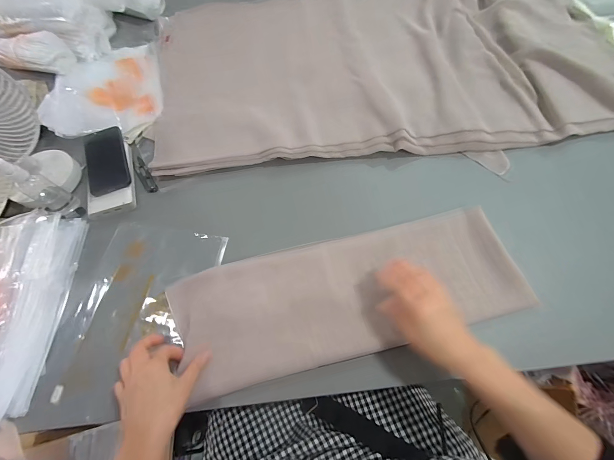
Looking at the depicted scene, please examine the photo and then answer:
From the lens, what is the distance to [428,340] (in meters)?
0.34

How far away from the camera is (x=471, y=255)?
1.460ft

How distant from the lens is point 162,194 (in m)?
0.50

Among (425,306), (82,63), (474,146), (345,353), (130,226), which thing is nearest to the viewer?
(425,306)

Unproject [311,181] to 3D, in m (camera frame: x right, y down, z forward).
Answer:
(0.010, -0.098, 0.537)

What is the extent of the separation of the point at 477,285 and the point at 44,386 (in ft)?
2.21

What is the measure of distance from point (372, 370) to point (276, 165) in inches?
15.42

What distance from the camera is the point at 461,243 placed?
452 mm

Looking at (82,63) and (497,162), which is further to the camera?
(82,63)

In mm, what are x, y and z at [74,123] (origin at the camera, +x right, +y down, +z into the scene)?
(-480, -220, 550)

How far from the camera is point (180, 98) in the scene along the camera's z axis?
588 mm

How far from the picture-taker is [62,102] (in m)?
0.58

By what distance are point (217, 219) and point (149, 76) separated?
45.4 cm

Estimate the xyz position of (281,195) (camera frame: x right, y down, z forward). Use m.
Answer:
(-0.050, -0.069, 0.532)

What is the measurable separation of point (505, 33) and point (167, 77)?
2.612 ft

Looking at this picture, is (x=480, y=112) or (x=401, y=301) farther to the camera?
(x=480, y=112)

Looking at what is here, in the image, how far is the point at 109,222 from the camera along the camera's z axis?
48.6 cm

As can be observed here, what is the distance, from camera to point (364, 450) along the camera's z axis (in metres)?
0.39

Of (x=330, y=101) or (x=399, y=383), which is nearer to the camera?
(x=399, y=383)

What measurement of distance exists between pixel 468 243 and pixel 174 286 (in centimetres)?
49.1

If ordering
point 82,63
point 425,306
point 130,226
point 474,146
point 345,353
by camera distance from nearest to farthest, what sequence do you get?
1. point 425,306
2. point 345,353
3. point 130,226
4. point 474,146
5. point 82,63

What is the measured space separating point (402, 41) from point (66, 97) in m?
0.79

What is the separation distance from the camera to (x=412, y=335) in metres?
0.35
